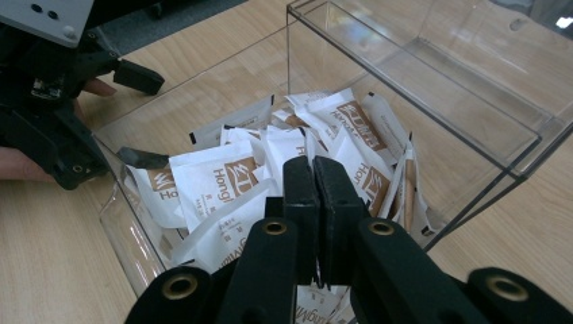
distance camera the surface at (216,141)
[A] 7 cm
[B] 20 cm
[C] 12 cm
B
Which of these is closer to the viewer: the surface at (197,263) or the box at (419,87)?
[A] the surface at (197,263)
[B] the box at (419,87)
A
From the camera's point of view, is the surface at (261,135) or the surface at (143,35) farther away?
[A] the surface at (261,135)
[B] the surface at (143,35)
B
Checking: how far is the sachets at (216,178) from my camera right now?
[A] 9 cm
[B] 34 cm
[C] 17 cm
C
